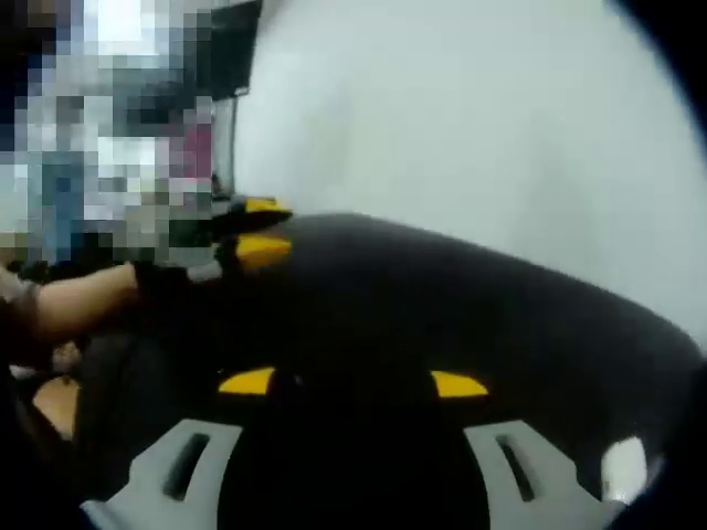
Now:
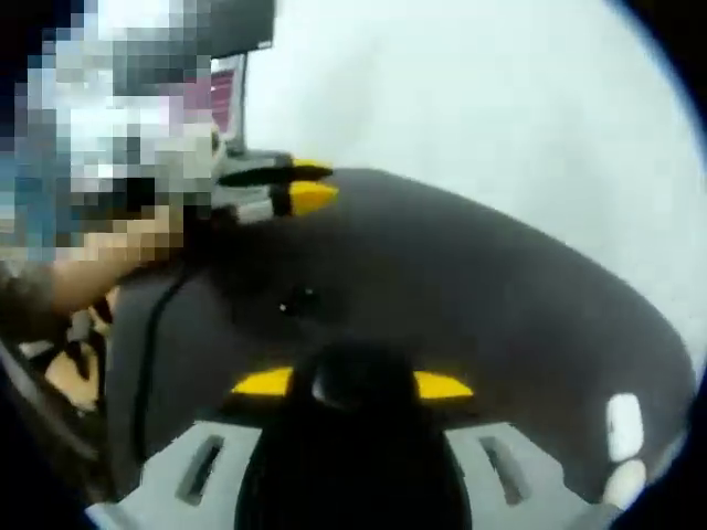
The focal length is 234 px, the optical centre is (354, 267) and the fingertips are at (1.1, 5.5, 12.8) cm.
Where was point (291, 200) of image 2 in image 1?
[238, 261]
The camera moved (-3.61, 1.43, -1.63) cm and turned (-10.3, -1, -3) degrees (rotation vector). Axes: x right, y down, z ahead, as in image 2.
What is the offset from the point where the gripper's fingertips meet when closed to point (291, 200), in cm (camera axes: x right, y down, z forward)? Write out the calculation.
In image 1: (238, 261)
Lens distortion: too large to triangulate
Estimated depth ≈ 20.8 cm
Right of the camera ≈ -5.9 cm
Down from the camera ≈ -6.3 cm
From the fingertips = (right, down, depth) − fingertips = (-5.9, -6.3, 20.8) − (1.1, 5.5, 12.8) = (-7.0, -11.8, 8.0) cm
If I closed now, would that point be between the fingertips? no
